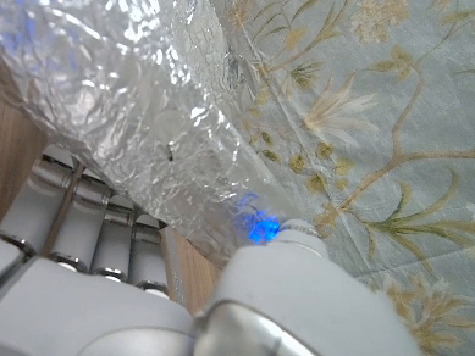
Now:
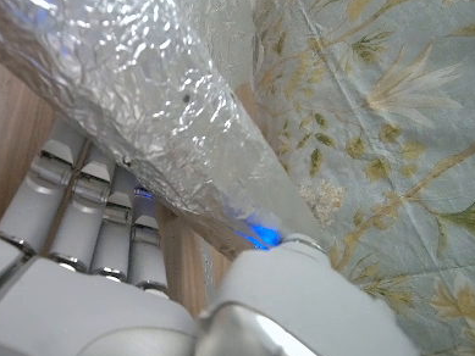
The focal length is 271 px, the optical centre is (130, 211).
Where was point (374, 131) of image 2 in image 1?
[311, 148]
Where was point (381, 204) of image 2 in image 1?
[321, 214]
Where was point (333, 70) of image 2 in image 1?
[276, 93]
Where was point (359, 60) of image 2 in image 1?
[297, 85]
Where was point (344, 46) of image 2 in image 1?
[284, 73]
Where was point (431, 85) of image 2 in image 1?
[355, 111]
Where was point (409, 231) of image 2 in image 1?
[345, 238]
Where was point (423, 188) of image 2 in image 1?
[353, 200]
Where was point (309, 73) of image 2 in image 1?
[256, 95]
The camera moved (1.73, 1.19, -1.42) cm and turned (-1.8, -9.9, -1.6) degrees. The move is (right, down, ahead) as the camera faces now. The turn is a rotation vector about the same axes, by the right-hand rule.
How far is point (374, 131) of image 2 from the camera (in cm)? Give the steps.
In image 1: (311, 148)
Lens distortion: small, but non-square pixels can throw off triangulation
Depth ≈ 43.5 cm
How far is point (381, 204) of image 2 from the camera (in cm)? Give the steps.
In image 1: (321, 214)
Lens distortion: small
Corrected for the turn = (321, 214) rotated by (1.8, 9.9, 1.6) degrees = (402, 212)
Disparity in x = 402 - 381 = 21 px
Pixels from centre = 402 - 130 = 272 px
Depth = (focal length · move right - pixels from centre · move ahead) / disparity = (271 · 1.73 - 272 · (-1.42)) / 21 = (468.83 - (-386.24)) / 21 = 855.07 / 21 = 40.7 cm
